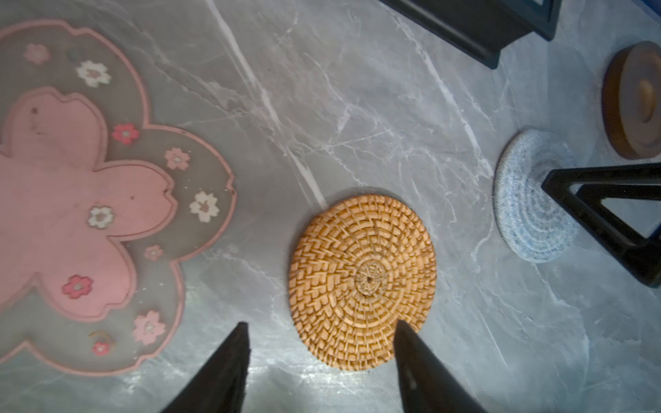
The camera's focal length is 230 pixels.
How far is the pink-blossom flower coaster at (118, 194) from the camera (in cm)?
10.6
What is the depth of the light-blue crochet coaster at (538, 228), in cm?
18.3
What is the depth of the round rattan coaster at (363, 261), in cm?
14.1
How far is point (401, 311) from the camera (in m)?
0.160
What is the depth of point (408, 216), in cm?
15.9
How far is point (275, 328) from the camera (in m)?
0.139
